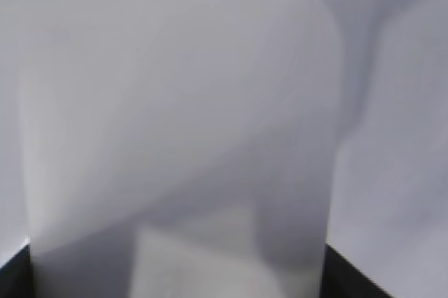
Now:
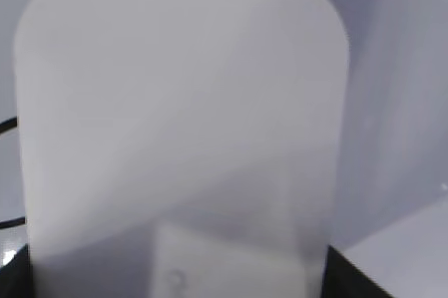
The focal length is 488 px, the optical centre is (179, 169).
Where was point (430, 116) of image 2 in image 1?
out of view
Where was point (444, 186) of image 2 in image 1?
out of view
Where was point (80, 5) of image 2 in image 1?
out of view
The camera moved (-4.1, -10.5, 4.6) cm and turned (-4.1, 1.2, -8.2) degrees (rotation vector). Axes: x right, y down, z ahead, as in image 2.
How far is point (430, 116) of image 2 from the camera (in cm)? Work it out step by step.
Same point in image 1: out of view, so can't triangulate
Depth by eye ≈ 12.5 cm
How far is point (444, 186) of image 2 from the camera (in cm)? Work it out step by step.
Same point in image 1: out of view, so can't triangulate
Depth by eye ≈ 13.2 cm
